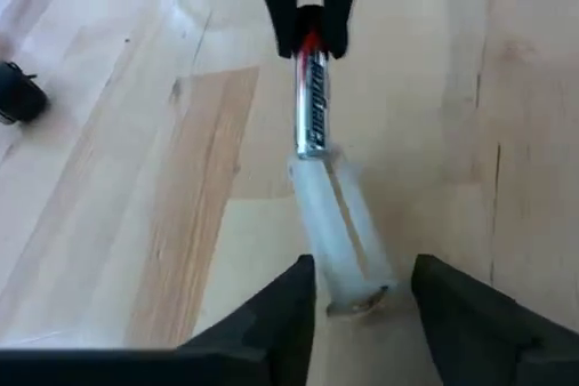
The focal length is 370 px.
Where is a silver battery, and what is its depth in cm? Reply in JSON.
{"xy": [312, 59], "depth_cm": 10.3}
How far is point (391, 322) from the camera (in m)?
0.11
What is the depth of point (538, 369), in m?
0.05
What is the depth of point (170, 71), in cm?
18.9
